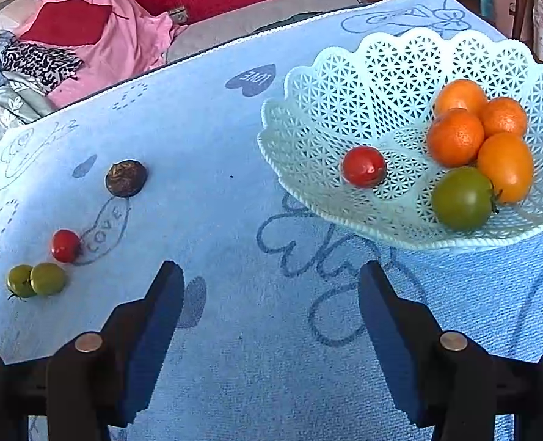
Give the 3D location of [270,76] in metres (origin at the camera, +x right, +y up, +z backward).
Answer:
(-0.001, 0.160, -0.396)

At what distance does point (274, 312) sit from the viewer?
0.208 meters

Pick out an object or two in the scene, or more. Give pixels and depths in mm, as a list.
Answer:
- green tomato (463,198): 175 mm
- red tomato (364,166): 224 mm
- pale green lattice basket (394,68): 274 mm

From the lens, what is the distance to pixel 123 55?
60.68 inches

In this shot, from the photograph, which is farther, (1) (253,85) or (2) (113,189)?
(1) (253,85)

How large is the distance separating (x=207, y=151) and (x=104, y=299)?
0.526ft

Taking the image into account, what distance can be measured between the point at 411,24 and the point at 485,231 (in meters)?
0.305

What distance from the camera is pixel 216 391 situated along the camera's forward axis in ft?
0.611

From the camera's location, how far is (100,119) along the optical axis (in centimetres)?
47.1

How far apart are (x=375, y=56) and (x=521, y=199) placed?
0.536 ft

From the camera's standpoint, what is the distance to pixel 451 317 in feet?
0.540

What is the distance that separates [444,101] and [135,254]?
25.4 cm

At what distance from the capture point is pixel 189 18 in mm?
2784

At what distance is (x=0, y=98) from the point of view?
0.939m

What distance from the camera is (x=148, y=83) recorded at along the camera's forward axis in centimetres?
51.9

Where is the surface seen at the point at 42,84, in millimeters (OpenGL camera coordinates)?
(-815, 458, -1087)

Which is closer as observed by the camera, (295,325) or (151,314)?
(151,314)

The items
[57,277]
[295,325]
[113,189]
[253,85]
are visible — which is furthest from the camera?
[253,85]
